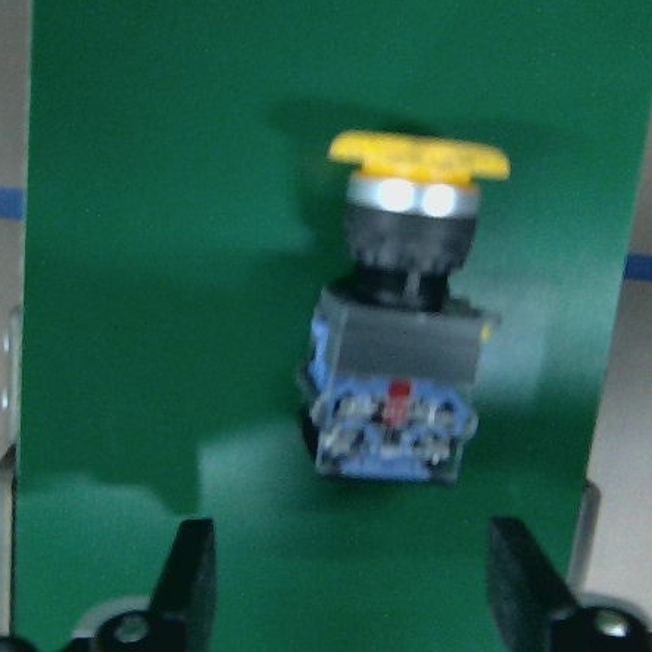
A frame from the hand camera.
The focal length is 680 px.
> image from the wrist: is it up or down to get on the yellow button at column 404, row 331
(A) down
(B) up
B
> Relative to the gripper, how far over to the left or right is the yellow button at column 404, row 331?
0.9cm right.
